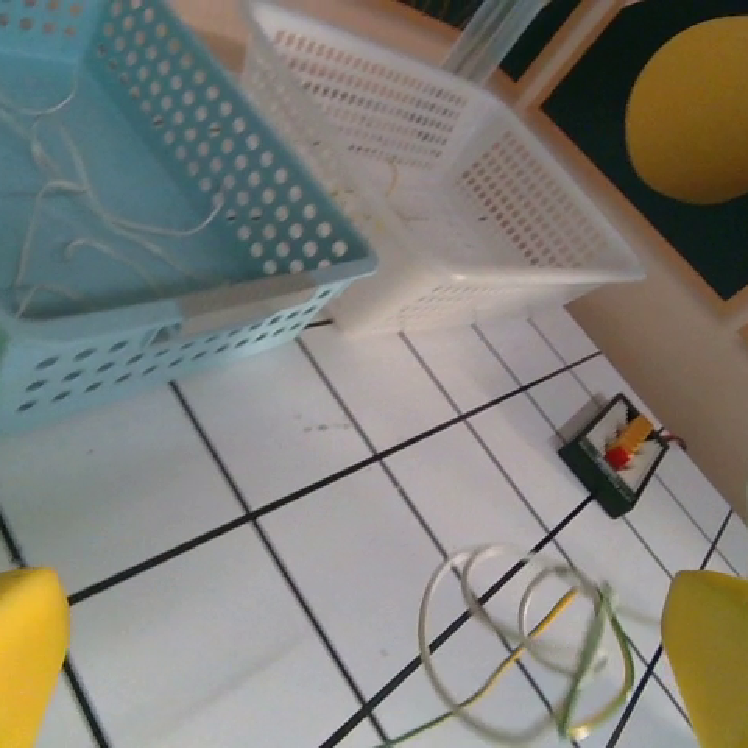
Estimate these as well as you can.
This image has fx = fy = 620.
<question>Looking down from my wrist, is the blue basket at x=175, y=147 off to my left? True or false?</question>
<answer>true</answer>
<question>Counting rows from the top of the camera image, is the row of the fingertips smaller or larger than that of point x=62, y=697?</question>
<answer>smaller</answer>
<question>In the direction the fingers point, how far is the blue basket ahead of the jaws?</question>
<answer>36.4 centimetres</answer>
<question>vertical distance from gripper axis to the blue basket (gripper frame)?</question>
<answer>2.8 centimetres up</answer>
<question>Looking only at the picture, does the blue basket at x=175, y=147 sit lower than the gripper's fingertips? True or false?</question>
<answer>false</answer>
